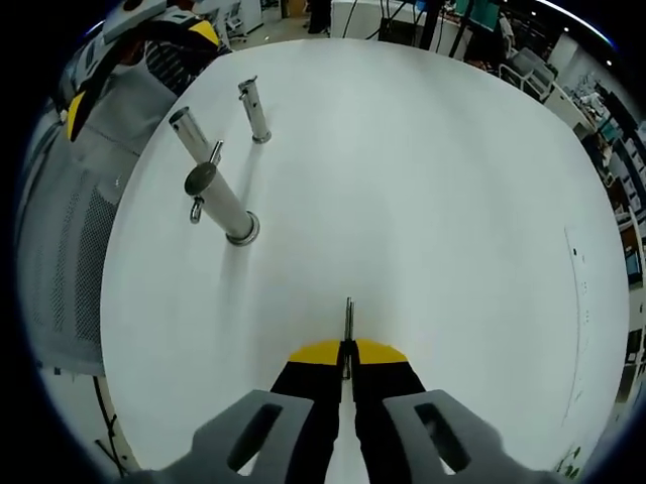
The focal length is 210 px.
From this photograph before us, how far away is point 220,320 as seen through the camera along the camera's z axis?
124 millimetres

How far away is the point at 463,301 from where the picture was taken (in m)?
0.13

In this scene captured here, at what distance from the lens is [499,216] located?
156mm

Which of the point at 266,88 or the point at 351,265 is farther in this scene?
the point at 266,88

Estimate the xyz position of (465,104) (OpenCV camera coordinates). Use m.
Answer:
(0.191, -0.209, 0.217)

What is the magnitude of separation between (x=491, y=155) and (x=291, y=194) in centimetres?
22.5

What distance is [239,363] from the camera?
0.12 metres

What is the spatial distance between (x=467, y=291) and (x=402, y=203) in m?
0.08

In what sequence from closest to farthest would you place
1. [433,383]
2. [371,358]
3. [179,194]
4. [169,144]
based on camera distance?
[371,358]
[433,383]
[179,194]
[169,144]

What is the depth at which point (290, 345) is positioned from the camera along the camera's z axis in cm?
12.2

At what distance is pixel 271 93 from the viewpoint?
20.5 cm

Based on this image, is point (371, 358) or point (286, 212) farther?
point (286, 212)

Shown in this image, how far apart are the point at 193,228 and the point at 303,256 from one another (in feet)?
0.32

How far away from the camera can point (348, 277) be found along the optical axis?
0.448 feet

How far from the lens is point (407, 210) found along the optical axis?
0.505ft

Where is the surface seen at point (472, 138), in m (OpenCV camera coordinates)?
(0.161, -0.127, 0.189)

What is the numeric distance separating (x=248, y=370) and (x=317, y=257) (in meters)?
0.09

